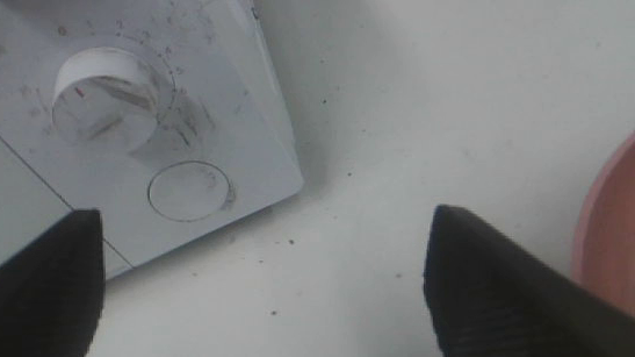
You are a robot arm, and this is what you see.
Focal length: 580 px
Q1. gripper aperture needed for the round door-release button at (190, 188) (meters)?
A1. Around 0.035 meters

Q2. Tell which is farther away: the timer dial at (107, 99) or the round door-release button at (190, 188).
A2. The round door-release button

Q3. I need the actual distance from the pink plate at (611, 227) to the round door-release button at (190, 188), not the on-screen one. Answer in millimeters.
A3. Around 158 millimeters

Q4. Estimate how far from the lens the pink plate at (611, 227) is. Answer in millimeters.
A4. Around 193 millimeters

